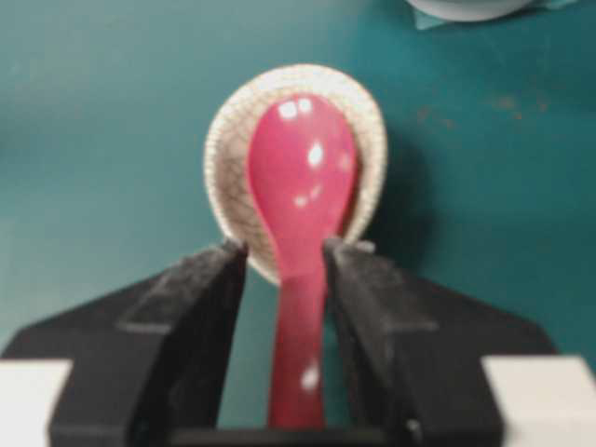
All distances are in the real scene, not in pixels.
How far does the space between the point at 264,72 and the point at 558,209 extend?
0.462ft

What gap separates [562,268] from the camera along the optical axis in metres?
0.204

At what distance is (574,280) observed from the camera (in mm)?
202

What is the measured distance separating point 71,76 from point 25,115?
0.030m

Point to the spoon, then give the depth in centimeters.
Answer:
[303, 176], 21.9 centimeters

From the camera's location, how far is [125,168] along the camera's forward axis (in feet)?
0.869

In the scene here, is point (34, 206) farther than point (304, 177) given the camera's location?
Yes

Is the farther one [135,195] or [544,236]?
[135,195]

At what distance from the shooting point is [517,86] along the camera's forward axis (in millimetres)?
246

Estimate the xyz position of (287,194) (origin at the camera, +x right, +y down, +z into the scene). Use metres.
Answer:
(-0.003, -0.014, 0.216)

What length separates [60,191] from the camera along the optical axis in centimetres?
26.6

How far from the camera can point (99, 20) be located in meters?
0.320

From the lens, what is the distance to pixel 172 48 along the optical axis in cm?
29.8

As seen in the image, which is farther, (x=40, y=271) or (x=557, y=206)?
(x=40, y=271)

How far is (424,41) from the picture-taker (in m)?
0.267

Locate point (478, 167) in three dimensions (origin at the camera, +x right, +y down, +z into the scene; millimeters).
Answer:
(70, -25, 231)

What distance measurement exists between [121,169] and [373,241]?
0.385ft

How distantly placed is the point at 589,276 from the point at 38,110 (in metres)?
0.253
